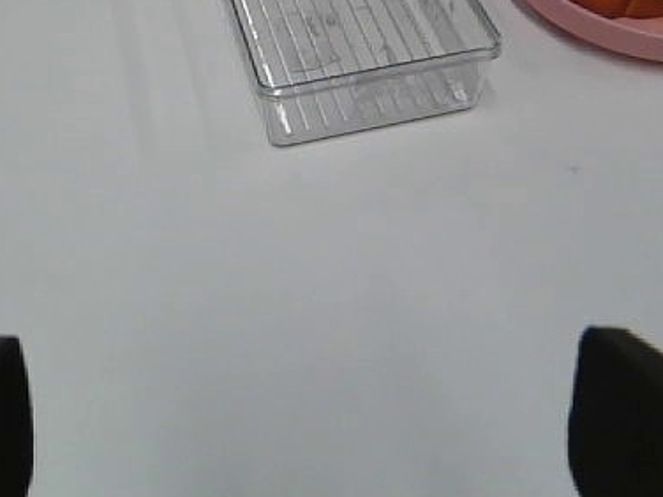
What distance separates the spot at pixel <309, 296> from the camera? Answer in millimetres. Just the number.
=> 417
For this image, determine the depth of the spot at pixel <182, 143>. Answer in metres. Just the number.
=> 0.471
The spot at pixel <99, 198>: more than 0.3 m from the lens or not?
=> yes
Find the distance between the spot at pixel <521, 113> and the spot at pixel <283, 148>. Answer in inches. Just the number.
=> 5.4
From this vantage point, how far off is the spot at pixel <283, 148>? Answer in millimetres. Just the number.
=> 470
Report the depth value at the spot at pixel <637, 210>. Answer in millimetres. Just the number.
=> 452
